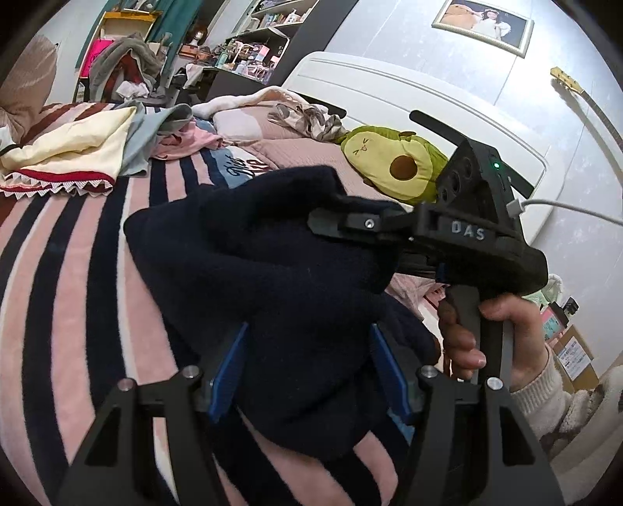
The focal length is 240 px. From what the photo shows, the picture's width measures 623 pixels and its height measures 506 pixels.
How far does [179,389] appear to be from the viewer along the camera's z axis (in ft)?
0.207

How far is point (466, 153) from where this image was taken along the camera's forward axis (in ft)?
0.454

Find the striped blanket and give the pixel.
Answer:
[58, 292]

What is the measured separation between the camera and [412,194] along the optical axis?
612 millimetres

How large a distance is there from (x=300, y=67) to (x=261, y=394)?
1.597 m

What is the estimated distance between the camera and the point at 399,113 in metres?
0.761

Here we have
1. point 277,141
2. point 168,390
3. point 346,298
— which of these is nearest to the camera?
point 168,390

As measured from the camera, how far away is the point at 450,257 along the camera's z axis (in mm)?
118

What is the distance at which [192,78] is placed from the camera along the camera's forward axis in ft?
3.650

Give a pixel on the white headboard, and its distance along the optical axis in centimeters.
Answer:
(389, 97), 77.9 centimeters

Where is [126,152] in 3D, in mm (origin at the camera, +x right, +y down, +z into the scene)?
(-333, -198, 302)

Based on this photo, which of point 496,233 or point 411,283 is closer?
point 496,233

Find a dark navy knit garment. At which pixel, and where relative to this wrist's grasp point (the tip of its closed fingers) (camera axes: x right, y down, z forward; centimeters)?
[272,273], offset (-2.1, -2.9, 0.5)

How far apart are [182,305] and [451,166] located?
0.796 feet

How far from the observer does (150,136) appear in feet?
1.097

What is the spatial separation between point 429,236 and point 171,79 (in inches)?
104.98

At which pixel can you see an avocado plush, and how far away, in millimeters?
[393,167], 633 millimeters

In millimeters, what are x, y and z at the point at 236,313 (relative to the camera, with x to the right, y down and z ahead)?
(-46, 32, 140)

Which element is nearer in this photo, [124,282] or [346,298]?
[346,298]

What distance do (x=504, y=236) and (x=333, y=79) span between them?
49.24 inches

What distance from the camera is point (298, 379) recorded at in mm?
125
